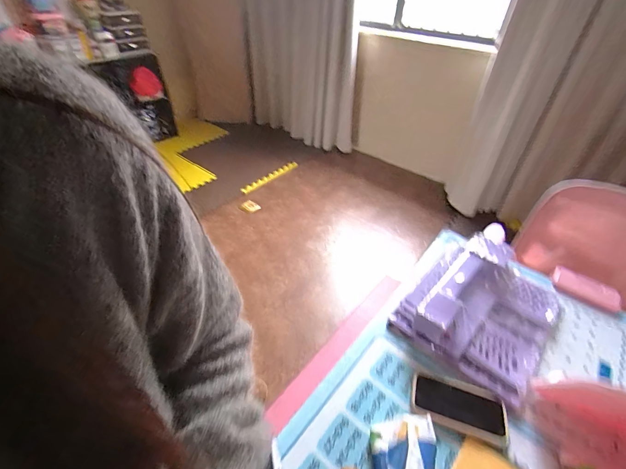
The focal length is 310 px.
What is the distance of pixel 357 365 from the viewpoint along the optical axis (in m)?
0.55

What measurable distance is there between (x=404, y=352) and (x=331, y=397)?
159 millimetres

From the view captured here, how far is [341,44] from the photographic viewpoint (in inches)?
46.36

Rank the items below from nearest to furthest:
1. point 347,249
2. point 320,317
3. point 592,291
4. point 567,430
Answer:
1. point 567,430
2. point 592,291
3. point 320,317
4. point 347,249

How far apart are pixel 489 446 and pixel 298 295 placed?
958mm

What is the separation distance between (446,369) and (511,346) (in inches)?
5.11

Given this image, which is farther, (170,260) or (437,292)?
(437,292)

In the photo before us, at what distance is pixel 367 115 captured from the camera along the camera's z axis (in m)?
1.50

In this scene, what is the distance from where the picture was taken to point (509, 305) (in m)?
0.61

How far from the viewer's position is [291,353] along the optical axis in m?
1.19

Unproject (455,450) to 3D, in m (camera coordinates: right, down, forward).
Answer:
(0.212, 0.322, 0.461)

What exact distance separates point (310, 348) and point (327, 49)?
120.8 centimetres

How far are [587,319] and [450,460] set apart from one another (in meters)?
0.39

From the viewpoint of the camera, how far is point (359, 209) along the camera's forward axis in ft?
5.25

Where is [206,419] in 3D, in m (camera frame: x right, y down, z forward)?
(-0.088, 0.154, 0.256)

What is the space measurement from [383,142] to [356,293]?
801 mm

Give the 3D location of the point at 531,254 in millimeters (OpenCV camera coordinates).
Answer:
(657, 59, 930)

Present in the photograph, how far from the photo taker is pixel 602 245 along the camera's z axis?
801mm

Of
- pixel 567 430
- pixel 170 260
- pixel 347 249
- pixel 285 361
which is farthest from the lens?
pixel 347 249

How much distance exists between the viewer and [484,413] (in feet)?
1.59

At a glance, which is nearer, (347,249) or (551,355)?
(551,355)

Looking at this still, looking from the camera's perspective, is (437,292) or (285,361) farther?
(285,361)

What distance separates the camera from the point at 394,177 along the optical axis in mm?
1617
